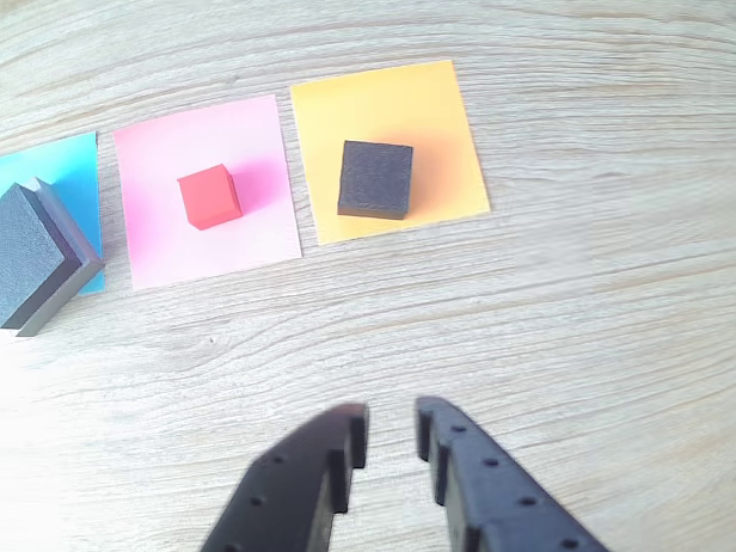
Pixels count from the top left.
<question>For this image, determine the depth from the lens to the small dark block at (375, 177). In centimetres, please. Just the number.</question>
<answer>32.6</answer>
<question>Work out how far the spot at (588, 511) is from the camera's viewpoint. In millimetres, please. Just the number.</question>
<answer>311</answer>
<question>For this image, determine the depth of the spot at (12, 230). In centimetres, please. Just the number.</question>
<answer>30.5</answer>
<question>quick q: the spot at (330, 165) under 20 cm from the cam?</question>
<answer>No.</answer>
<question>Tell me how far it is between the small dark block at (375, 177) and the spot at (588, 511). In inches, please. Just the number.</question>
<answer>11.8</answer>
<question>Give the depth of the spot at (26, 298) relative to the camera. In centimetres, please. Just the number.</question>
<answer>29.7</answer>
